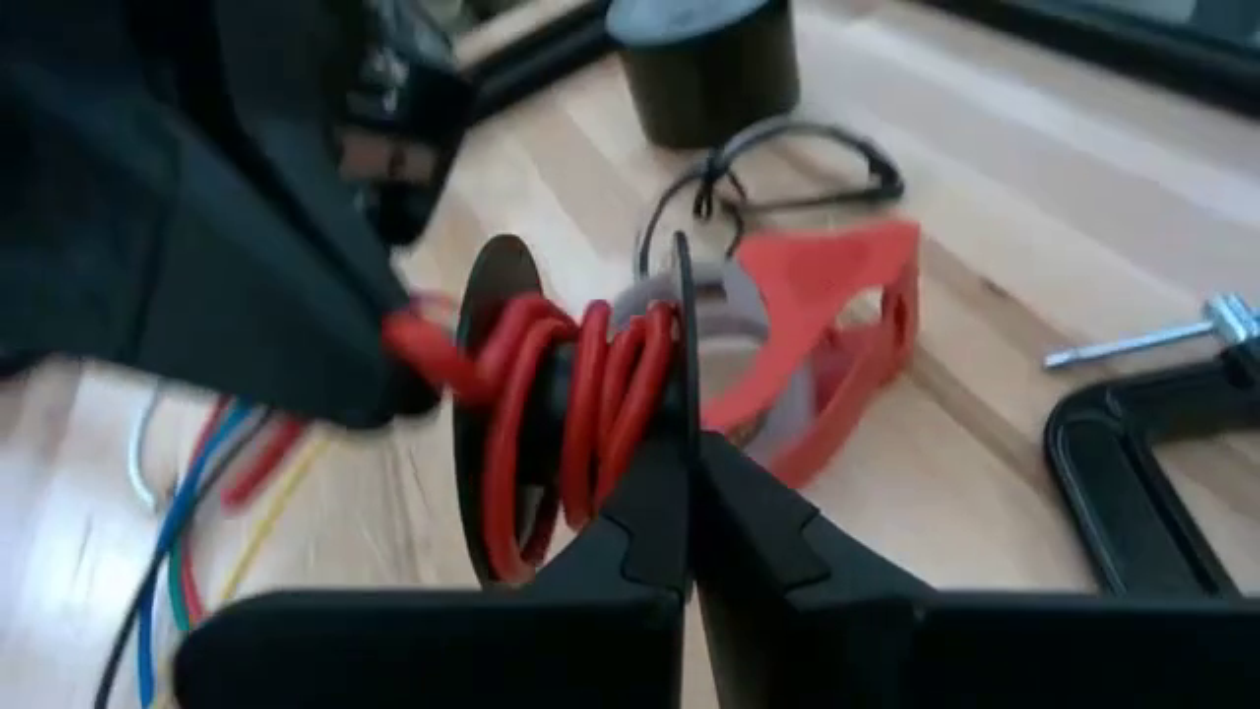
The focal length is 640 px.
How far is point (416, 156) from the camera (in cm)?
17.2
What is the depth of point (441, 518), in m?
0.278
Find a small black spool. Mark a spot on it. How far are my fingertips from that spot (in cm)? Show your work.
Where the fingertips would meet: at (689, 458), depth ≈ 10.9 cm
Small black spool: at (705, 48), depth ≈ 33.5 cm
Ahead = object depth − fingertip depth = 33.5 − 10.9 = 22.6 cm
Right of the fingertips ≈ 3.1 cm
Down from the fingertips ≈ -17.8 cm
Distance = √(ahead² + right² + down²) = √(22.6² + 3.1² + (-17.8)²) = 28.9 cm
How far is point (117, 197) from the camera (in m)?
0.078
